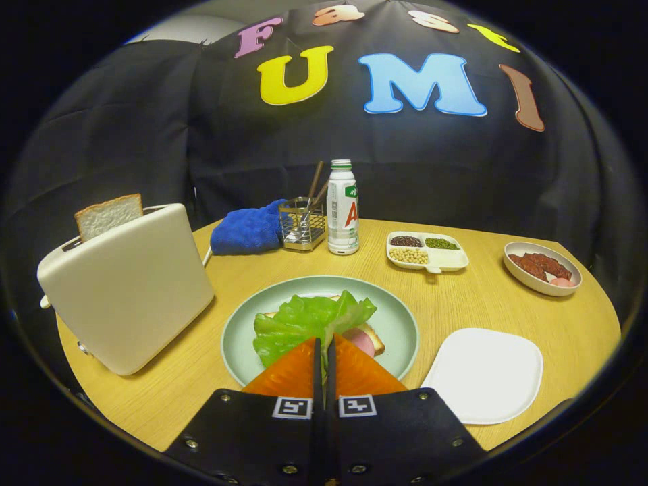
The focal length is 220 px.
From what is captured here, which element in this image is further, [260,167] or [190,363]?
[260,167]

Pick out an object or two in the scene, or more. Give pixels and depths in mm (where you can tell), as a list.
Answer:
- pale green plate (401,317): 237 mm
- round wooden table (495,304): 251 mm
- leafy greens (303,320)
- white tray (485,374): 142 mm
- blue cloth (246,231): 472 mm
- cream toaster (124,290)

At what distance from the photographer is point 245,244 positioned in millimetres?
465

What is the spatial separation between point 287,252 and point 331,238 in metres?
0.106

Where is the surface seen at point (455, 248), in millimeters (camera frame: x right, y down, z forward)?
(281, 11, 412)

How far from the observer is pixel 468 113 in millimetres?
410

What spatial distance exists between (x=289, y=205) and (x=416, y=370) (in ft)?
1.477

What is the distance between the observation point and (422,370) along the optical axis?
17.6cm

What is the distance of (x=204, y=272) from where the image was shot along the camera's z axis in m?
0.287

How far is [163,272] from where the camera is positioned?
20.9 centimetres

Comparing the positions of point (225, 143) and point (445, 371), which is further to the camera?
point (225, 143)

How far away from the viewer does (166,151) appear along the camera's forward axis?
2.503ft

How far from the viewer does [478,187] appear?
51.0cm

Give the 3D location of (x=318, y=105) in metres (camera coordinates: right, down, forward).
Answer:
(-0.020, -0.511, 0.584)

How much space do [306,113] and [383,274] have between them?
2.056 feet

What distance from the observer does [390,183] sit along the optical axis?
2.008 feet

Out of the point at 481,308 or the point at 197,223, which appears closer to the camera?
the point at 481,308

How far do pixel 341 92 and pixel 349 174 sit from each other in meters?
0.425
